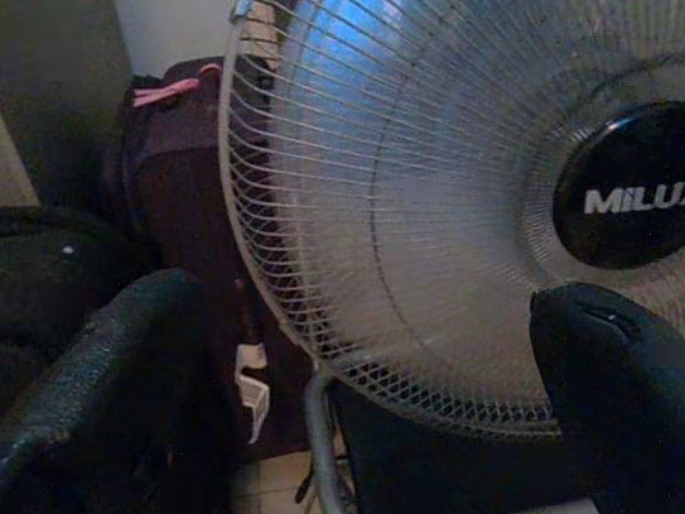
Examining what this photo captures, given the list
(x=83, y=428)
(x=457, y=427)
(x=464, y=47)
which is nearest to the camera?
(x=83, y=428)

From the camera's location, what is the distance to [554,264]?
0.936 feet

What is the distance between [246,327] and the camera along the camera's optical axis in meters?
0.679

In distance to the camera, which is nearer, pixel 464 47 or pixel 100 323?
pixel 100 323

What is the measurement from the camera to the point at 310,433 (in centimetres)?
50.3

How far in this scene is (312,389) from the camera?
21.28 inches

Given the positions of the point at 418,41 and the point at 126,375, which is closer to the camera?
the point at 126,375

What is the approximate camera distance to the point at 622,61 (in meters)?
0.238

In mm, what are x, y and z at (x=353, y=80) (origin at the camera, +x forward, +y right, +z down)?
(247, 5, -83)

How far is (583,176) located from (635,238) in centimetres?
4.7

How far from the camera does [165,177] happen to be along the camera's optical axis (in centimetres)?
55.8

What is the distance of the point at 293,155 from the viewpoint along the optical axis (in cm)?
27.4

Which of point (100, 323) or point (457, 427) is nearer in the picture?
point (100, 323)

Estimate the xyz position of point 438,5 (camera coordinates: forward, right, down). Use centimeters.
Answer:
(22.8, 4.2, -10.9)

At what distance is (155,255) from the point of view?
59.9 cm

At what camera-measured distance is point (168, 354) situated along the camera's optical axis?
0.080m

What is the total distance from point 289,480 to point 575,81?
863 mm

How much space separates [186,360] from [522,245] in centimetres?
23.7

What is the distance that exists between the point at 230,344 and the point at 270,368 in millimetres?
72

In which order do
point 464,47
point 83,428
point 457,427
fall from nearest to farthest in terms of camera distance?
point 83,428 → point 464,47 → point 457,427

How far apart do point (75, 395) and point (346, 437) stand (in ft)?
1.562

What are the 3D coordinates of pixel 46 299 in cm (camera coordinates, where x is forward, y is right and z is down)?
(41.9, -24.4, 3.6)

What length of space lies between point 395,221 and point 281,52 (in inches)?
4.14
